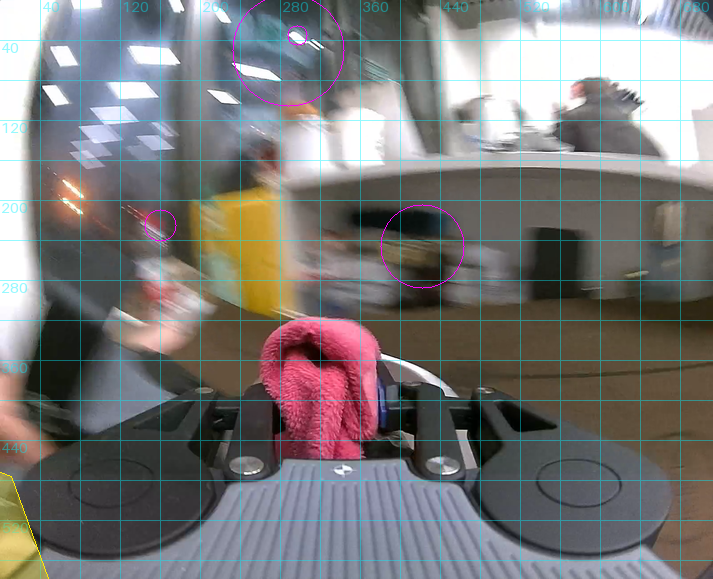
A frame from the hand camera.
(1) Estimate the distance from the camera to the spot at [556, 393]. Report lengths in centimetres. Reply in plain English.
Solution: 24.3 centimetres, roughly.
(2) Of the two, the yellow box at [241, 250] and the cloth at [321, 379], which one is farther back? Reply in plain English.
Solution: Looks like the yellow box.
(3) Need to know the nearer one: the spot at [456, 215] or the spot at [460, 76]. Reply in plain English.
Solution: The spot at [456, 215] is nearer.
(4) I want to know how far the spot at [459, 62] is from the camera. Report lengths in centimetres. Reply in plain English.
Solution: That's 216.1 centimetres.
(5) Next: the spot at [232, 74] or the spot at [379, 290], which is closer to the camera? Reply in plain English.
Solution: Going with the spot at [379, 290].
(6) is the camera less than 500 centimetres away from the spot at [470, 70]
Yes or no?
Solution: Yes
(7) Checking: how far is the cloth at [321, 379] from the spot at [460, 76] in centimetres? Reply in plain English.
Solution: I'd say 292.4 centimetres.
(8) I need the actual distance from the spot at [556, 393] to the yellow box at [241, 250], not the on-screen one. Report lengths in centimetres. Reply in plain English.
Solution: The distance is about 51.5 centimetres.
